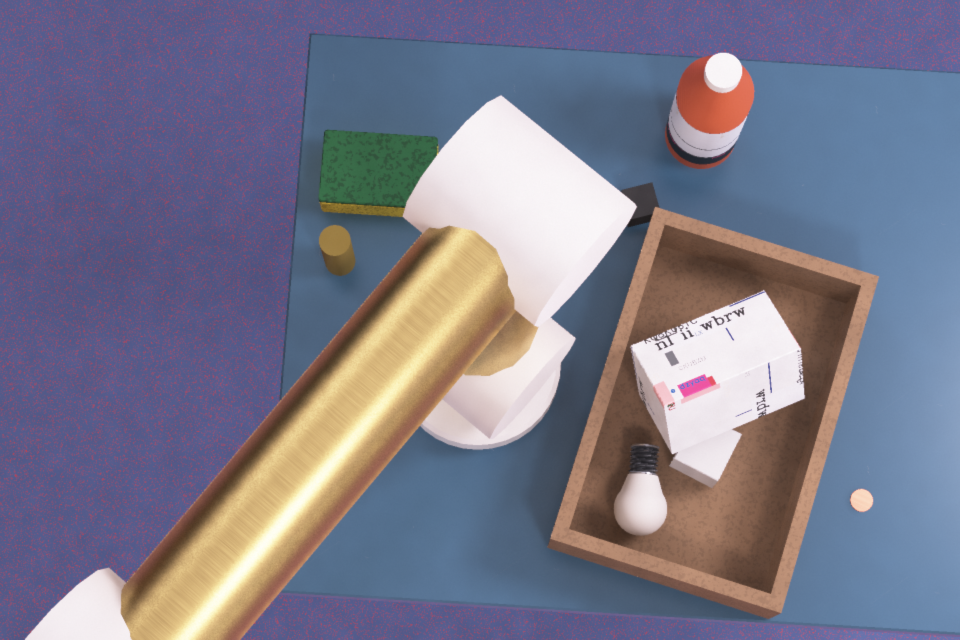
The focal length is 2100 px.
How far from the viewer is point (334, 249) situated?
1795 mm

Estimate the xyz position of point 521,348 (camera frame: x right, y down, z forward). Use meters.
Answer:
(0.032, 0.022, 1.638)

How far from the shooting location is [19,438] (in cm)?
278.2

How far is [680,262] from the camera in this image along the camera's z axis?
73.56 inches

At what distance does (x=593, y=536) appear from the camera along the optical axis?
5.964ft

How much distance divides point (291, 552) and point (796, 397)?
0.551 meters

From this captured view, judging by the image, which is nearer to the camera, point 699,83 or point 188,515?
point 188,515

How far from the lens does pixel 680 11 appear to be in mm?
2907

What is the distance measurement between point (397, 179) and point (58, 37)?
1.198 meters

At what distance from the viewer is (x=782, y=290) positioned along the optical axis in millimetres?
1863

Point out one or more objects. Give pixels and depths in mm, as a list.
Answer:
- box (718,371): 1725 mm
- cube (643,203): 1853 mm

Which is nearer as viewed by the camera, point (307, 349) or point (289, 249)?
point (307, 349)

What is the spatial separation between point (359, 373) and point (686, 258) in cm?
54.7

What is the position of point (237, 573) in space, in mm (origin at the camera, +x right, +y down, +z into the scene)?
(-160, 168, 1388)

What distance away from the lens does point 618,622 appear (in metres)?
2.734

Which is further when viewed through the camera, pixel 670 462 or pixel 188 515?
pixel 670 462

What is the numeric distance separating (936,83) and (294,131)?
1.174 m

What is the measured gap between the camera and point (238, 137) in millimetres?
2868
